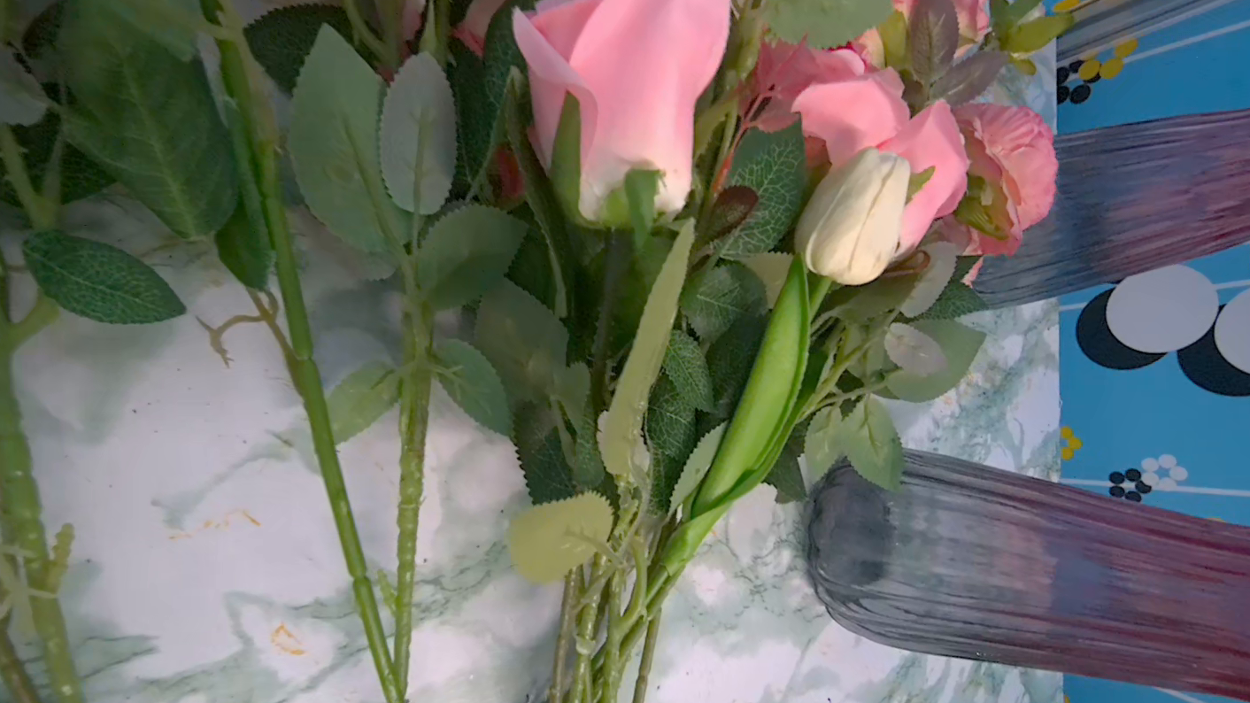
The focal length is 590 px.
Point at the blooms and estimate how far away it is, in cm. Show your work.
Pixel: (626, 82)
Edge pixels: (531, 89), (713, 78)
Span in pixels = √((713 - 531)² + (89 - 78)²) = 182 px
Actual span ≈ 4.8 cm
Distance from the camera = focal length × actual span / span in pixels = 590 × 4.8 / 182 = 15.6 cm
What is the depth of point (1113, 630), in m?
0.236
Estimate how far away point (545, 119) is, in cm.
16.2
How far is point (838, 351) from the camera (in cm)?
27.2
